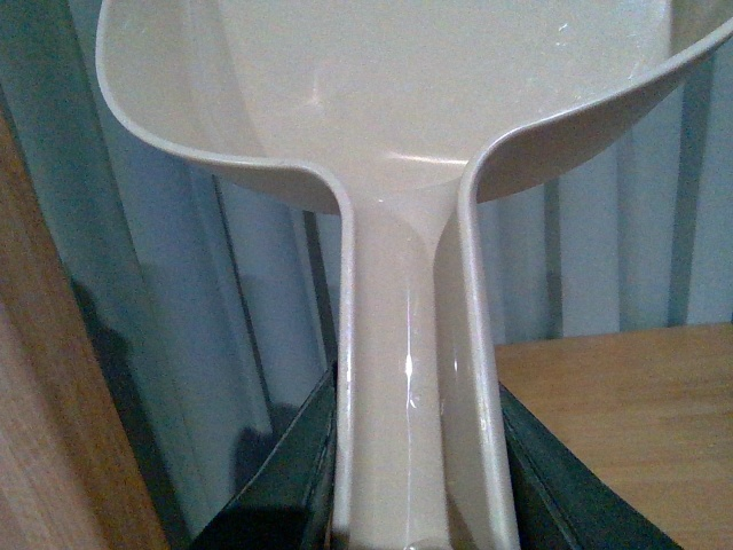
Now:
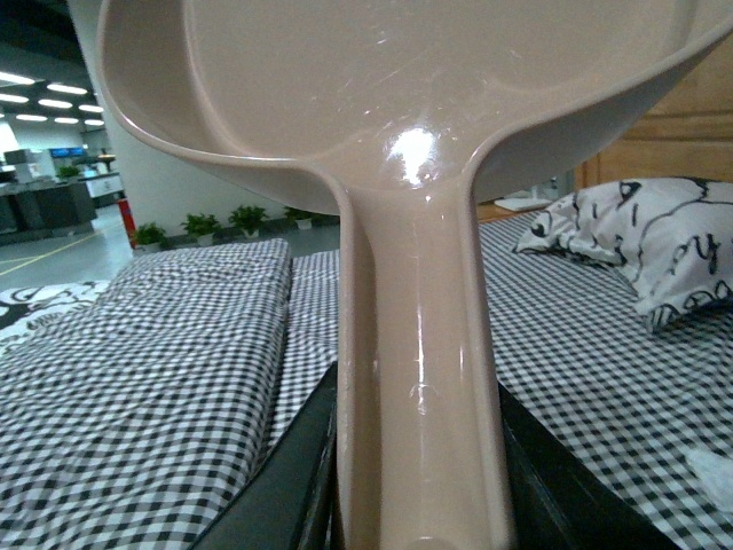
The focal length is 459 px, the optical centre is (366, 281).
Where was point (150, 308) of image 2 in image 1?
hidden
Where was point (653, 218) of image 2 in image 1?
hidden
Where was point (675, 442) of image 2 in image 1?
moved
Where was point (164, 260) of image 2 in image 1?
hidden
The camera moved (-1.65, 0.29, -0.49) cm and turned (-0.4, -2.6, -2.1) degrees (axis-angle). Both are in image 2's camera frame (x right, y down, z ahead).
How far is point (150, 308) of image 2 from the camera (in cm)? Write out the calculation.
In image 1: hidden, so can't triangulate
Estimated depth ≈ 94.8 cm
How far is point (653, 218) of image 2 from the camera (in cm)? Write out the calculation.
In image 1: hidden, so can't triangulate
Estimated depth ≈ 87.6 cm
